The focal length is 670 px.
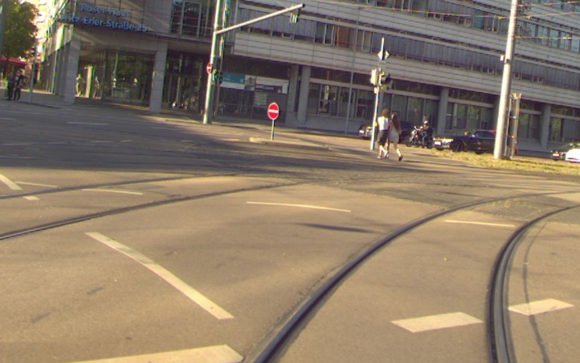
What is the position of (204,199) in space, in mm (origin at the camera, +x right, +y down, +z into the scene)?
(-1261, 241, 10360)

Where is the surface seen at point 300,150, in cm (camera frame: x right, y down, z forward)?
(42, -106, 2386)

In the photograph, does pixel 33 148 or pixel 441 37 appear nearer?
pixel 33 148

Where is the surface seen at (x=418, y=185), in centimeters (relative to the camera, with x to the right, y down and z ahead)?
(303, 10, 1560)

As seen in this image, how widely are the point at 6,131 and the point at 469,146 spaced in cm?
2424

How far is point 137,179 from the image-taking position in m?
11.8

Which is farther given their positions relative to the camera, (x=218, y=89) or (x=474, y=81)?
(x=474, y=81)

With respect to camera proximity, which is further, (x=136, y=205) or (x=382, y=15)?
(x=382, y=15)

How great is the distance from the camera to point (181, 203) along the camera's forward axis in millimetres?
9832

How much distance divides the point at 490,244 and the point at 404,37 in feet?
136

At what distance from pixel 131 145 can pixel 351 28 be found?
1326 inches

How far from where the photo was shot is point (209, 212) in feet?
29.4

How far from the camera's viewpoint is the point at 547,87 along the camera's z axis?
55353 millimetres

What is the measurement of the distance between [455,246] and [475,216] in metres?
2.93

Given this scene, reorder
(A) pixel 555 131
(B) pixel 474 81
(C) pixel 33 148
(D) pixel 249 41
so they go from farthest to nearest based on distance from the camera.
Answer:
(A) pixel 555 131, (B) pixel 474 81, (D) pixel 249 41, (C) pixel 33 148

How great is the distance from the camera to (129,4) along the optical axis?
43494mm

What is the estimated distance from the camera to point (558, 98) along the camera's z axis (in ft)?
184

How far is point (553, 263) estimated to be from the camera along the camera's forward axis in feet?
25.8

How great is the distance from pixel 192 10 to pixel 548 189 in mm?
31323

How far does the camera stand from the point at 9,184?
9838 mm

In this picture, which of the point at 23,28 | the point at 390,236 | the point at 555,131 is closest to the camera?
the point at 390,236

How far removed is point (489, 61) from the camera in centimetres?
5193

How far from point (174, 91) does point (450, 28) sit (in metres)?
24.7
